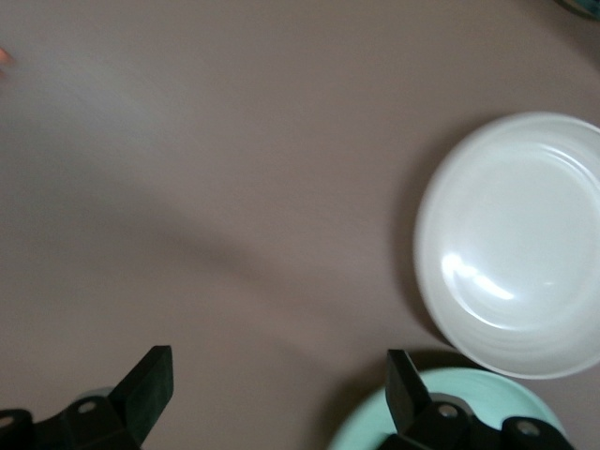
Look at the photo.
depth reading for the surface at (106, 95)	24.8 cm.
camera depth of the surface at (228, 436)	26.5 cm.
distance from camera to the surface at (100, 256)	25.1 cm.
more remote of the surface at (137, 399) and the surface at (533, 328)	The surface at (533, 328).
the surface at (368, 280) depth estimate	27.6 cm.
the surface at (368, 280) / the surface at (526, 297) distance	12.7 cm.
